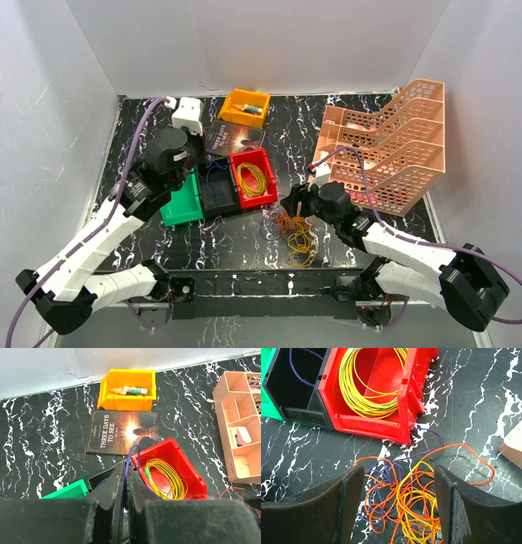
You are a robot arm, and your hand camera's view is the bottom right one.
Which would the camera see as farther away: the yellow coil located at <356, 405> or the spot at pixel <267, 413>? Reply in plain English. -> The farther one is the spot at pixel <267, 413>.
Could you check which is nearer to the camera, the spot at pixel <372, 357> or the spot at pixel <306, 523>? Reply in plain English. -> I'd say the spot at pixel <306, 523>.
How far is the yellow coil located at <356, 405> away from the spot at pixel <267, 413>? Answer in cm. Reply in plain English. -> The distance is about 20.1 centimeters.
Please compute the straight-line distance between the spot at pixel <512, 484> and the spot at pixel <384, 390>. Answer in cm. Reply in plain English. -> roughly 22.1 centimeters
Would the spot at pixel <512, 484> be more than 8 centimeters from the camera in this shot? (yes/no) -> Yes
What's the 3D distance the spot at pixel <422, 429> to the spot at pixel <306, 523>? Answer in cm. Reply in plain English. -> 20.3 centimeters
depth from camera for the spot at pixel <384, 390>
Answer in cm. Reply in plain English. -> 28.6 centimeters, roughly.
